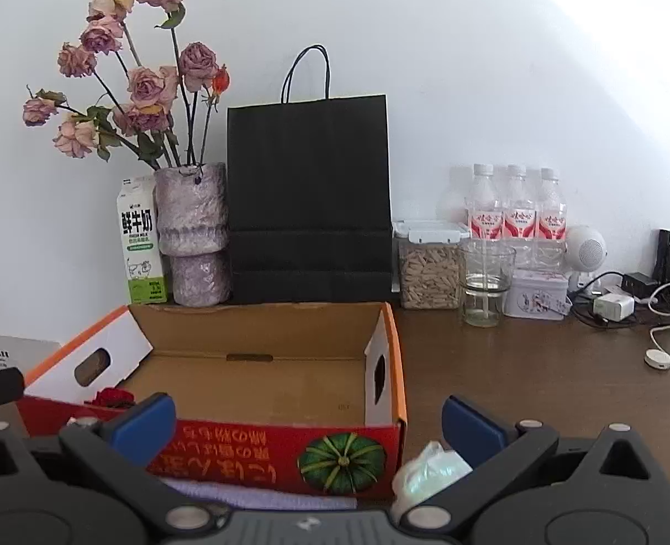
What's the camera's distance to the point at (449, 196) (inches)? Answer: I'd estimate 27.5 in.
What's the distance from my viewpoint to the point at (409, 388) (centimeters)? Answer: Close to 41.8 cm.
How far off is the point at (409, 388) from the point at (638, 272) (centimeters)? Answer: Best guess: 60.1 cm.
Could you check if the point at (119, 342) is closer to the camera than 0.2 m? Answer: no
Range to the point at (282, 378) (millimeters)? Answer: The point at (282, 378) sits about 445 mm away.
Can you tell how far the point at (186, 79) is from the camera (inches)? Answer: Around 20.7 in.
